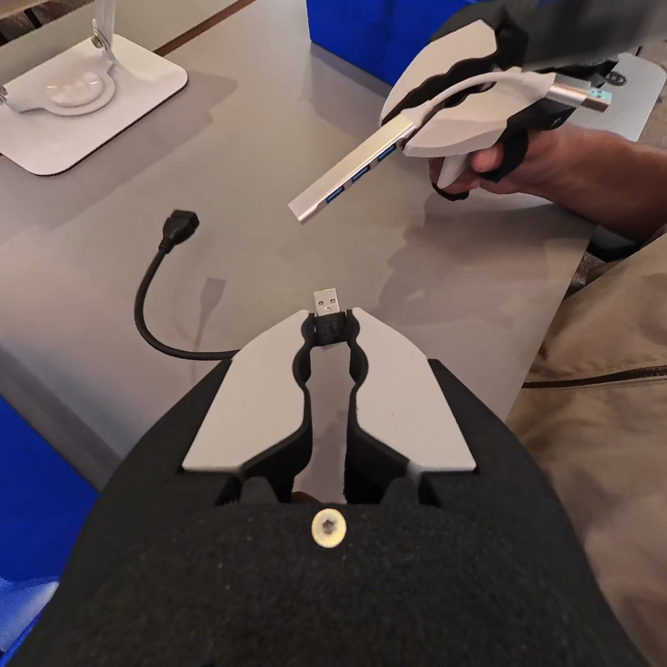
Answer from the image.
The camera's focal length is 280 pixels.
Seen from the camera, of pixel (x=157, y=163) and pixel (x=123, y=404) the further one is pixel (x=157, y=163).
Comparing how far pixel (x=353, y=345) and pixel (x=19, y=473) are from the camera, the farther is pixel (x=19, y=473).
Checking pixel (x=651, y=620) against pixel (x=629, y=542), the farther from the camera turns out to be pixel (x=629, y=542).
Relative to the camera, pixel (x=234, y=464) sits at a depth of 63 mm.
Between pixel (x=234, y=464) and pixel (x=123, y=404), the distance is 222 mm.
